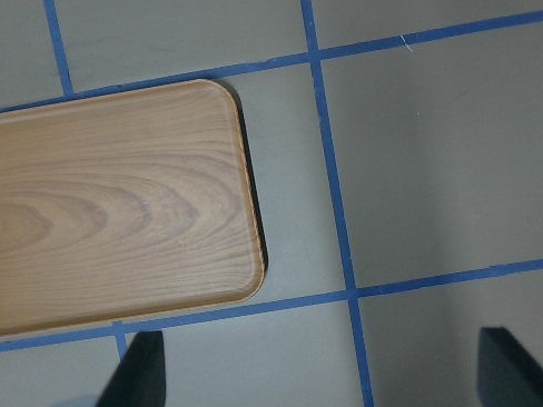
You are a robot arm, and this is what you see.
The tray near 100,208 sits 0.400 m from the gripper's fingertips.
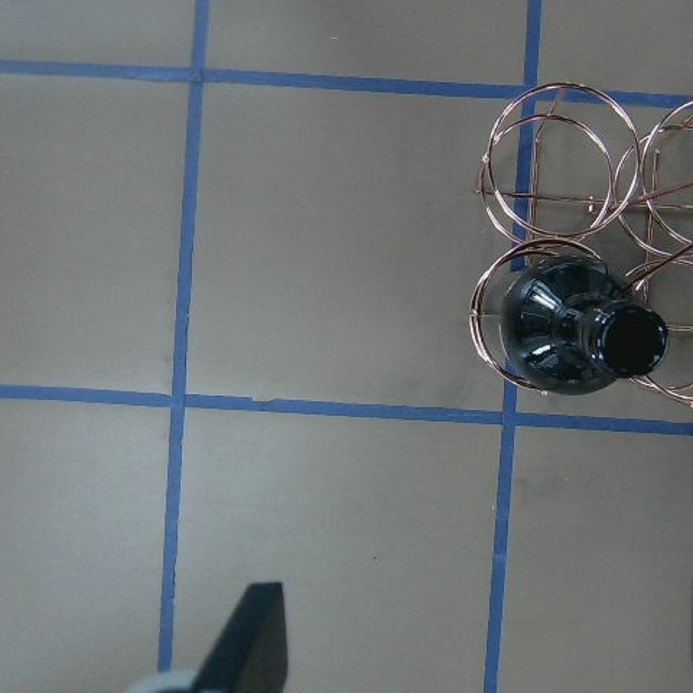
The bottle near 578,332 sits 0.143 m from the gripper's fingertips.
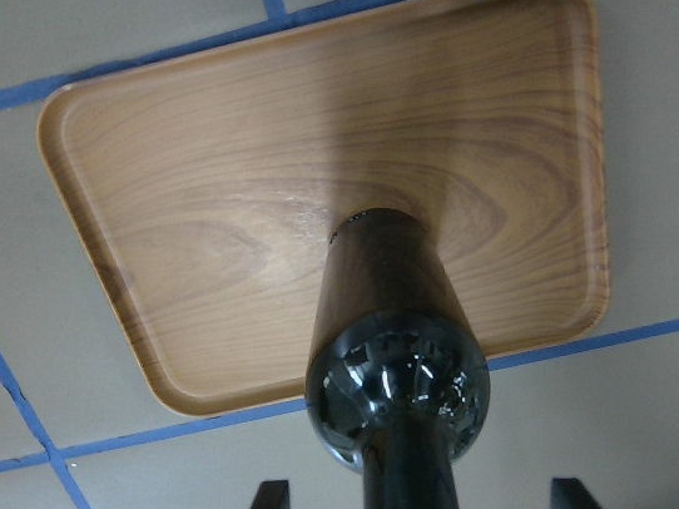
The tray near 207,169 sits 0.243 m from the gripper's fingertips.
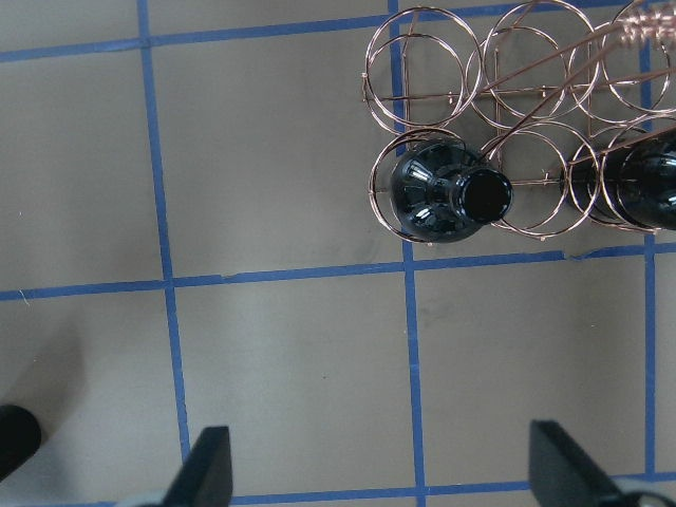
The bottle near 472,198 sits 0.122 m from the gripper's fingertips.
